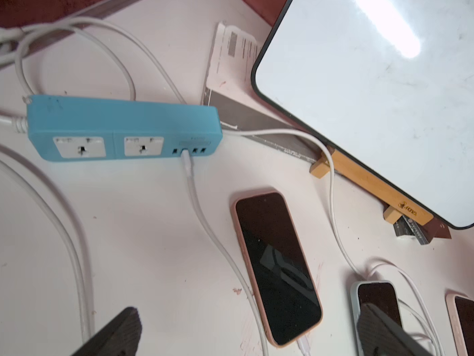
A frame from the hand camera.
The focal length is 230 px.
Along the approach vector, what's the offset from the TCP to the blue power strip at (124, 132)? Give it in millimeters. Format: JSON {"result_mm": 133}
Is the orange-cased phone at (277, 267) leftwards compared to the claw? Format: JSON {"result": false}
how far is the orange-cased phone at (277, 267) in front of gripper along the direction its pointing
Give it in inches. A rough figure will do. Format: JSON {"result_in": 5}
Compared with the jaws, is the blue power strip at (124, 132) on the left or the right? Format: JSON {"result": "left"}
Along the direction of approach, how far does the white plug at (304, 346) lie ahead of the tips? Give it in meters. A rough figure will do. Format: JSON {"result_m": 0.08}
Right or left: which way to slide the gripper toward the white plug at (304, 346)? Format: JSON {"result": "right"}
